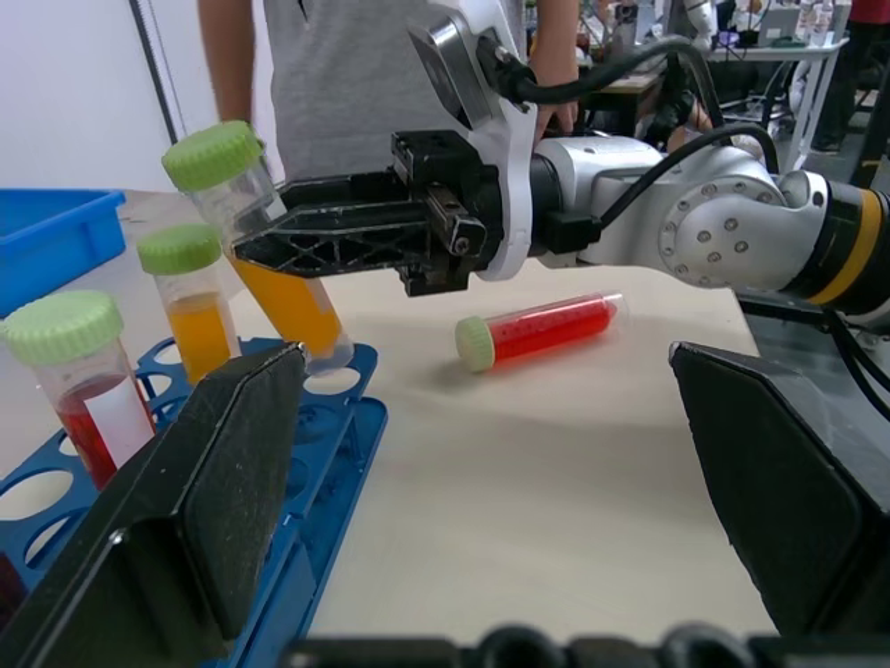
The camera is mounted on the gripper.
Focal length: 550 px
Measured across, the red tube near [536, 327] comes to 3 centimetres.
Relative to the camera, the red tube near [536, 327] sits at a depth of 36 centimetres.
